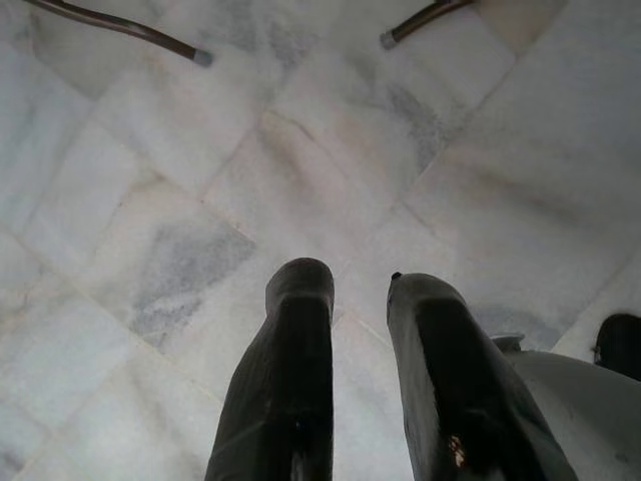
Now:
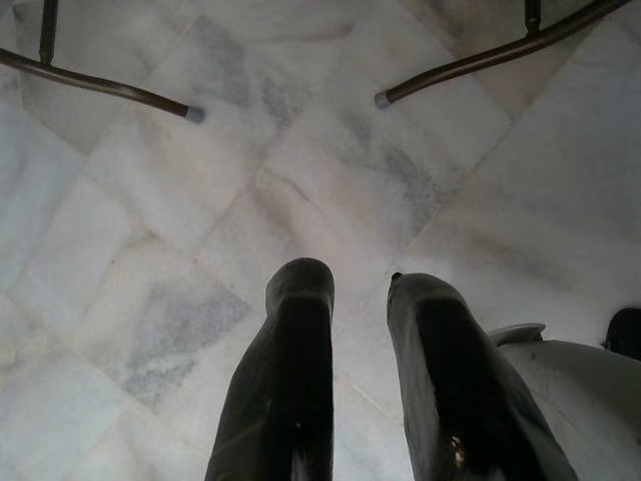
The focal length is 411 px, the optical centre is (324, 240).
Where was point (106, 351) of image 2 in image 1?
[113, 292]
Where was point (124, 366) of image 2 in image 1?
[131, 306]
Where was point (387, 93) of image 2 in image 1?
[392, 32]
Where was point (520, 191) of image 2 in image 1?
[524, 128]
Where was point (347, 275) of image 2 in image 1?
[352, 212]
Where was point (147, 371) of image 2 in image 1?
[154, 311]
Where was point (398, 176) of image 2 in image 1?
[403, 115]
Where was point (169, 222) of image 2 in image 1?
[177, 164]
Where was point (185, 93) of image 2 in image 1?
[193, 38]
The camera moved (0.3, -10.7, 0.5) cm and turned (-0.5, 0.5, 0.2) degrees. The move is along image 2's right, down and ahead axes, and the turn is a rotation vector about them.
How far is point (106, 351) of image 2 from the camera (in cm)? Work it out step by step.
Match in image 1: (113, 292)
Lens distortion: small
Corrected for the turn = (113, 292) rotated by (0.5, -0.5, -0.2) degrees = (109, 289)
Parallax in y = 289 - 351 = -62 px
Pixels from centre = 289 - 240 = 49 px
Depth = (focal length · move down - pixels from centre · move ahead) / parallax = (411 · (-10.7) - 49 · 0.5) / (-62) = (-4397.7 - 24.5) / (-62) = -4422.2 / (-62) = 71.3 cm
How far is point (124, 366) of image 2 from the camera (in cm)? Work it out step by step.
Match in image 1: (131, 306)
Lens distortion: small
Corrected for the turn = (131, 306) rotated by (0.5, -0.5, -0.2) degrees = (127, 303)
Parallax in y = 303 - 366 = -63 px
Pixels from centre = 303 - 240 = 63 px
Depth = (focal length · move down - pixels from centre · move ahead) / parallax = (411 · (-10.7) - 63 · 0.5) / (-63) = (-4397.7 - 31.5) / (-63) = -4429.2 / (-63) = 70.3 cm
